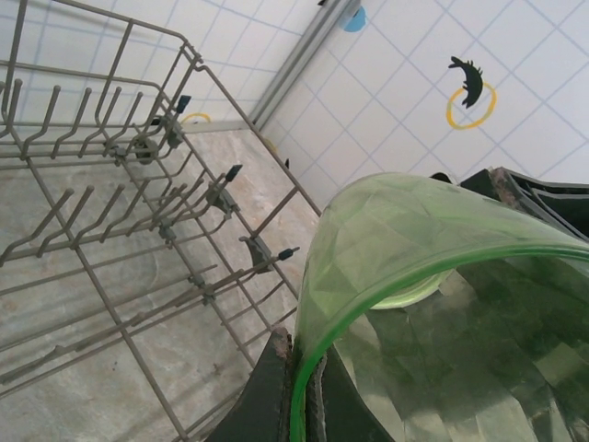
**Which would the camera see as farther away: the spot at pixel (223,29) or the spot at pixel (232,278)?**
spot at pixel (223,29)

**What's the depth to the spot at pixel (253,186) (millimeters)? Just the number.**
595

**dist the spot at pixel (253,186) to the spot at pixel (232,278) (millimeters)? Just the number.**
247

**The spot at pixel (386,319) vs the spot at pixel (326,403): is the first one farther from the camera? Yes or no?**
yes

